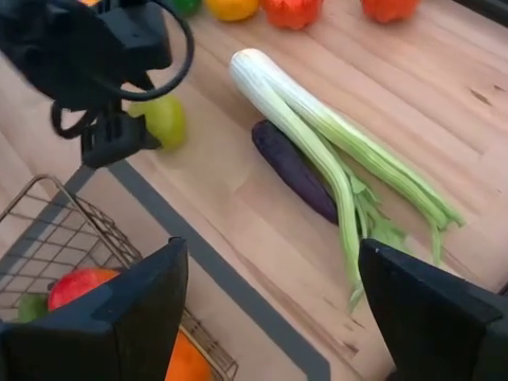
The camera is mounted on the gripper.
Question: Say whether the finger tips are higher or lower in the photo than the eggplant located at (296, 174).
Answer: The finger tips are lower in the photo.

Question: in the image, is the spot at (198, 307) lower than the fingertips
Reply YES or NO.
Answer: YES.

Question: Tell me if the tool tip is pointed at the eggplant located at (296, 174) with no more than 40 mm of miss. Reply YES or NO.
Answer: NO

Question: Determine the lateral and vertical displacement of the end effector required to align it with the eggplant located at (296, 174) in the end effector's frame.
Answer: The gripper should go 4.3 cm right and 5.6 cm down.

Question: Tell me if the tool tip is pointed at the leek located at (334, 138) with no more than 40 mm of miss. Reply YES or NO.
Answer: NO

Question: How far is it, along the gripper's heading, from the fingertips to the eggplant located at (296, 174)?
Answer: 26.4 cm ahead.

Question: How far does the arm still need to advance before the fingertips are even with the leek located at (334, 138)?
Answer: The leek located at (334, 138): 27.3 cm.

